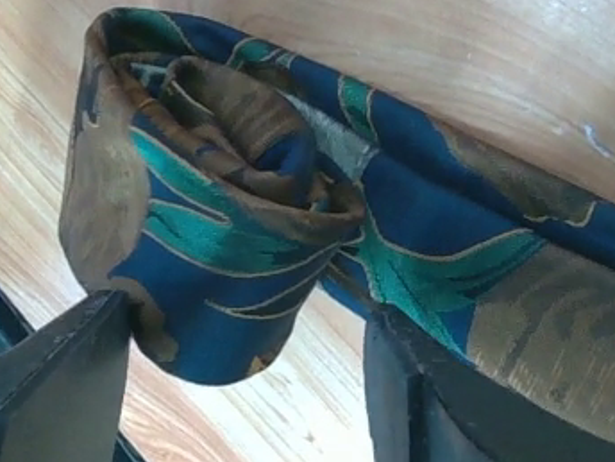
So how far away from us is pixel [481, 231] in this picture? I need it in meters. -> 0.144 m
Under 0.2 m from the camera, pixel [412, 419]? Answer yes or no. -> yes
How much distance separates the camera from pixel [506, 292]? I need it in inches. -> 5.7 in
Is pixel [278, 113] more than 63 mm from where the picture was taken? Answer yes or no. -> yes
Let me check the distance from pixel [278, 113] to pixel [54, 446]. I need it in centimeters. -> 7.8 cm
